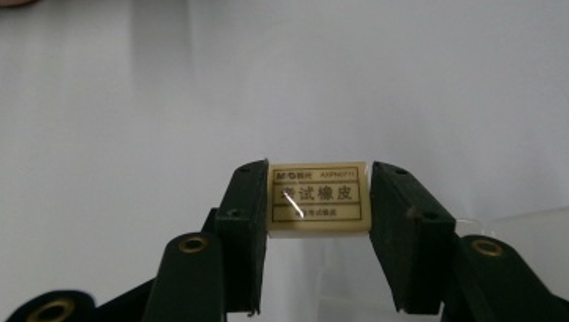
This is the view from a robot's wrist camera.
Euclidean point (532, 93)–point (374, 272) (centimetres): 14.6
point (359, 256) camera depth (centimetres): 16.9
range point (154, 197) to point (117, 175) (centimetres): 2.7
deeper object, point (154, 197) vs point (440, 292): point (154, 197)
Euclidean distance point (440, 292) to point (8, 90) (centimetres): 26.9
